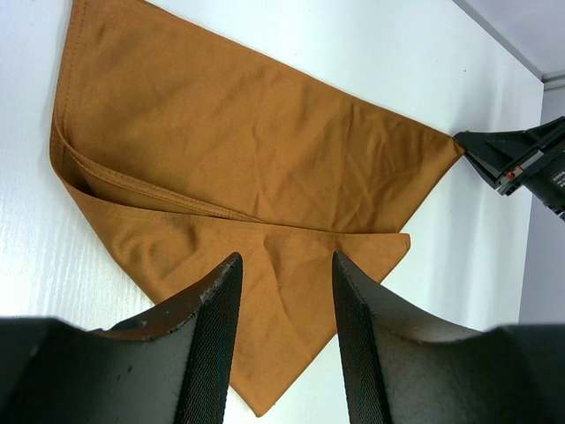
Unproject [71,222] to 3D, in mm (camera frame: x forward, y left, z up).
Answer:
(218, 137, -5)

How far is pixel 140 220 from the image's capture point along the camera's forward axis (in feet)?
0.774

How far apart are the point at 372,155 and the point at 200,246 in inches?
8.48

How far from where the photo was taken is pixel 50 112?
208mm

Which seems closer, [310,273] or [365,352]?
[365,352]

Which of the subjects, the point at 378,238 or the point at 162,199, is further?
the point at 378,238

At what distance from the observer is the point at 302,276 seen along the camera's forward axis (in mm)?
327

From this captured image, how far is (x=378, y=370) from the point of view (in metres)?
0.073

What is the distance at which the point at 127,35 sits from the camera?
9.02 inches

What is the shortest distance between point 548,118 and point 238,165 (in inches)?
28.25

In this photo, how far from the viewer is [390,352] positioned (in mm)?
64

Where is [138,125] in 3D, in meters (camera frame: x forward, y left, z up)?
(0.238, 0.103, 0.061)

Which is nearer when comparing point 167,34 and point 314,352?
point 167,34

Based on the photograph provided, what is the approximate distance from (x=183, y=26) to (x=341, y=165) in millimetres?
188

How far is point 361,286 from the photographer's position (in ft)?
0.344

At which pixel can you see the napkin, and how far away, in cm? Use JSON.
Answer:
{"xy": [247, 150], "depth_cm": 29.0}

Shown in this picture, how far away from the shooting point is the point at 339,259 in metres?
0.137

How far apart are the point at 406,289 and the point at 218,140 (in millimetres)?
300
